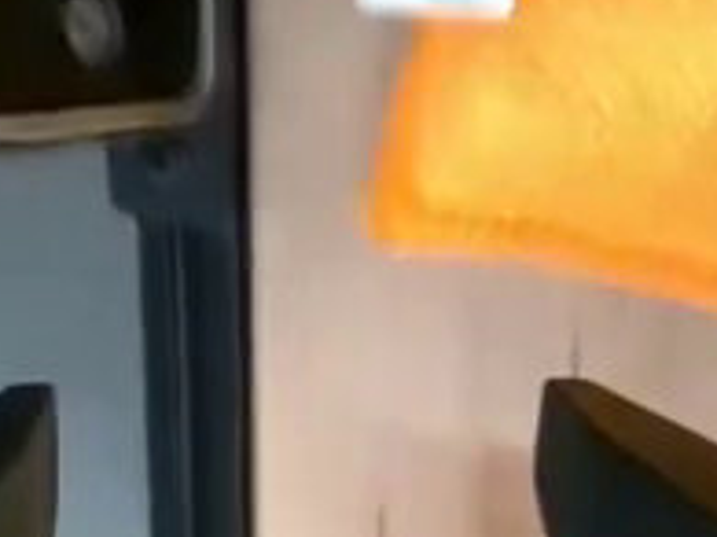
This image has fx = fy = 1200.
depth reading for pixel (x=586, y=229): 0.15 metres
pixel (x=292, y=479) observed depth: 0.18 metres
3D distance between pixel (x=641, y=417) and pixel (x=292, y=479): 0.09 metres
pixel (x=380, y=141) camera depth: 0.16 metres
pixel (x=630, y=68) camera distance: 0.14 metres
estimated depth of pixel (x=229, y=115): 0.17 metres
